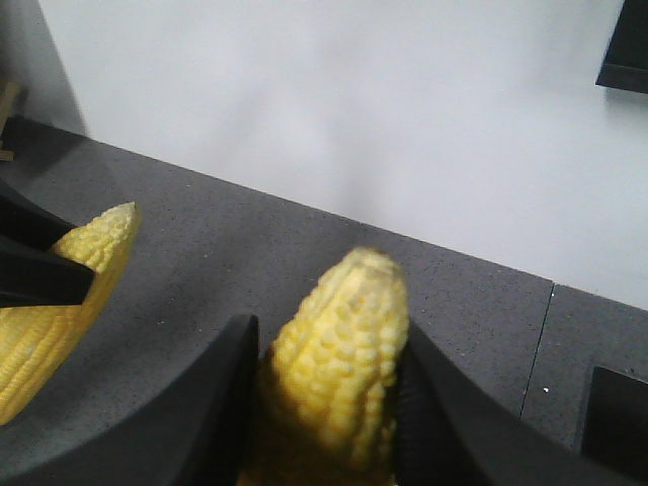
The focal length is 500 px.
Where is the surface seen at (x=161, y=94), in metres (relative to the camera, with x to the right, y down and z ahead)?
(-0.248, -0.201, 0.771)

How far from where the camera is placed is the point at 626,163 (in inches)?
19.90

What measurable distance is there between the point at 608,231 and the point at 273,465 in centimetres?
57.0

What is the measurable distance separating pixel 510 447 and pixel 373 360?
0.03 m

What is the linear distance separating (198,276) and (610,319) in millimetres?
521

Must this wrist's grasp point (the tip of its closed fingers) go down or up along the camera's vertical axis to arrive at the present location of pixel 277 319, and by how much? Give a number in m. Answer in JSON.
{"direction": "down", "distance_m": 0.088}

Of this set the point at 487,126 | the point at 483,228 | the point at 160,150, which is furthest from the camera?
the point at 160,150

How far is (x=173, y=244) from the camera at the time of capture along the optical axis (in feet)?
2.42

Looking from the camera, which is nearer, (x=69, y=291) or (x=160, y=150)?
(x=69, y=291)

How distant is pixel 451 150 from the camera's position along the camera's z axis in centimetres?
59.0

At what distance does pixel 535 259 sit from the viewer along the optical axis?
641mm

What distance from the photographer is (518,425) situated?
0.242 ft

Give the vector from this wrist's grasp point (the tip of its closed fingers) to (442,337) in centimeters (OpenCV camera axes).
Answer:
(14.1, 10.3, 47.9)

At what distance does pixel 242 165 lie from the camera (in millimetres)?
791

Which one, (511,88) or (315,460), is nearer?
(315,460)

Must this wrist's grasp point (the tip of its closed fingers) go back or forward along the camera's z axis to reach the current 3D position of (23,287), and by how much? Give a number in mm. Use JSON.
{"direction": "forward", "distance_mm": 123}

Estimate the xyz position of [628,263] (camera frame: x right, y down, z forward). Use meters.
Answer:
(0.350, 0.043, 0.584)

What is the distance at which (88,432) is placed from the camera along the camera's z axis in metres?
0.54

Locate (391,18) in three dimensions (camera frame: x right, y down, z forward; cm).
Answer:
(6.9, -21.2, 51.7)

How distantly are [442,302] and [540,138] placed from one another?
230 mm

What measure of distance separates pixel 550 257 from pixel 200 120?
52.7 cm

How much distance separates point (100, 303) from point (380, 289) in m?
0.23

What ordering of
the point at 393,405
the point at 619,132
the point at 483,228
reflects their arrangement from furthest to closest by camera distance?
the point at 483,228 > the point at 619,132 > the point at 393,405

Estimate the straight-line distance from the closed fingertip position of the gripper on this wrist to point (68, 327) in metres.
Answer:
0.21

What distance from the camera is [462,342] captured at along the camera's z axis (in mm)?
595

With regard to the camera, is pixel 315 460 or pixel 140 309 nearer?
pixel 315 460

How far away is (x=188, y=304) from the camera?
65.9cm
